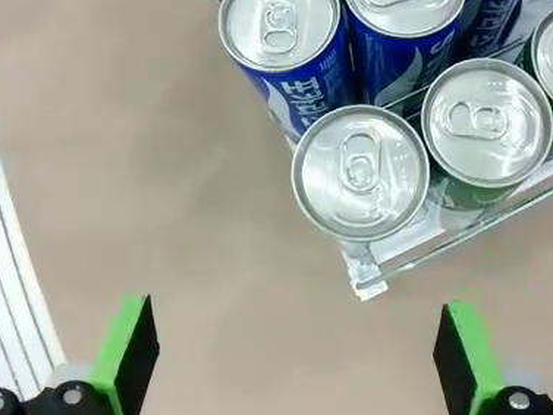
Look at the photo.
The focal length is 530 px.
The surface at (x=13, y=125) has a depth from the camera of 0.397 m.
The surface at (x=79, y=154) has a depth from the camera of 0.380 m.
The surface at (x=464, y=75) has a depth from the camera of 0.192 m.
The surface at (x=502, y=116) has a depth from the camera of 0.188 m.
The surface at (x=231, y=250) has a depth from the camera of 0.350 m.
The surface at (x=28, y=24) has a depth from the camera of 0.405 m.
